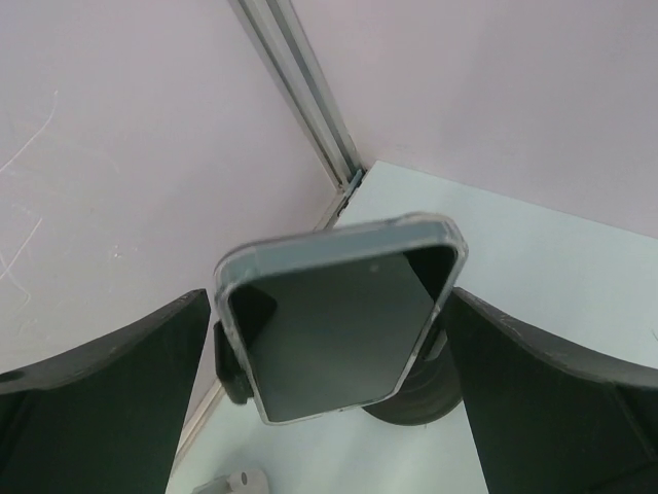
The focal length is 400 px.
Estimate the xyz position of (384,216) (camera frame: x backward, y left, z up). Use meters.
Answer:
(-0.412, -0.053, 0.034)

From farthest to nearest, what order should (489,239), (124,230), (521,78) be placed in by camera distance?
(489,239) → (124,230) → (521,78)

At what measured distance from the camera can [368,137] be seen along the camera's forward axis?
40.1 cm

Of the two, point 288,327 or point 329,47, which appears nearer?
point 288,327

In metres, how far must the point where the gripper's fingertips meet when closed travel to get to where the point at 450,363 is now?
0.194

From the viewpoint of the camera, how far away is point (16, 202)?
0.237 metres

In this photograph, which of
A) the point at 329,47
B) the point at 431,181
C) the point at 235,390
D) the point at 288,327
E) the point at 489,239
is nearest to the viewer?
the point at 288,327

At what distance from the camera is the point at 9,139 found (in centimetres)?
22.4

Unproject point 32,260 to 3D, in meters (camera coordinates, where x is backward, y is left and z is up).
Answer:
(-0.253, 0.191, -0.007)

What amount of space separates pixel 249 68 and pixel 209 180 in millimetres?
98

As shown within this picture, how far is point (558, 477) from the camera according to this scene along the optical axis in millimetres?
76

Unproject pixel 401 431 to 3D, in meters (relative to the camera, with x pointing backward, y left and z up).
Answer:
(-0.308, -0.053, -0.140)

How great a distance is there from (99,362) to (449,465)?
273 mm

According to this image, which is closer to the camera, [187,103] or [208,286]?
[187,103]

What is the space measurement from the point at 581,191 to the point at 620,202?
2.6 cm

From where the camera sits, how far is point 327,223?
46.9cm

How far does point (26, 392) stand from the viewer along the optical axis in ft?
0.215

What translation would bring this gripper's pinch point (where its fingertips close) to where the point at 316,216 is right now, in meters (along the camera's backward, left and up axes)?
(-0.312, 0.017, 0.056)

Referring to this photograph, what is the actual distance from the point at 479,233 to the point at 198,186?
0.249 meters

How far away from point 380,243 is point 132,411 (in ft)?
0.236

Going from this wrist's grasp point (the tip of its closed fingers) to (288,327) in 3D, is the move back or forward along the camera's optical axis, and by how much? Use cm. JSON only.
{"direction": "back", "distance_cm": 2.4}

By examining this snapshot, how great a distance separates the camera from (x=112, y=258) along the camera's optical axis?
29.4cm

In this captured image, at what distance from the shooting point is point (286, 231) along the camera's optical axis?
1.420ft

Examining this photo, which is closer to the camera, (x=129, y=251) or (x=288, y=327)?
(x=288, y=327)

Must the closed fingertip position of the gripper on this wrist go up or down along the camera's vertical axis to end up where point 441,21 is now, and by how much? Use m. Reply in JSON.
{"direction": "up", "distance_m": 0.160}

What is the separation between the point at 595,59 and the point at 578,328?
0.188 meters

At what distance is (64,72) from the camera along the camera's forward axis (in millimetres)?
233
